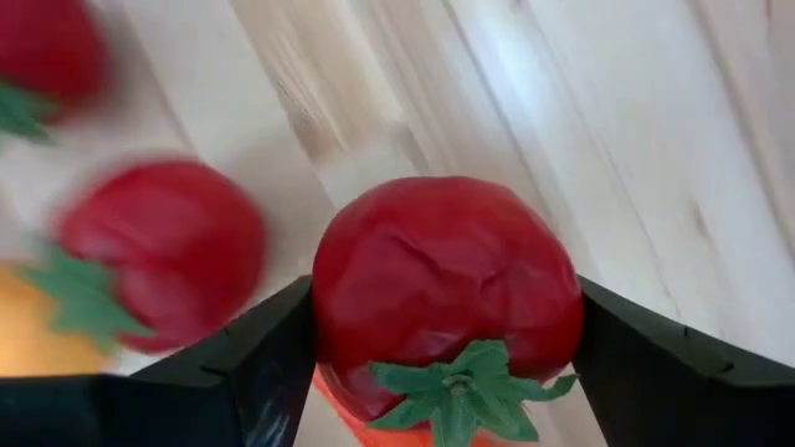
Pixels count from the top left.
Can you tell how far the red tomato at pixel (449,292) is from the camera? (in inches) Digits only.
3.2
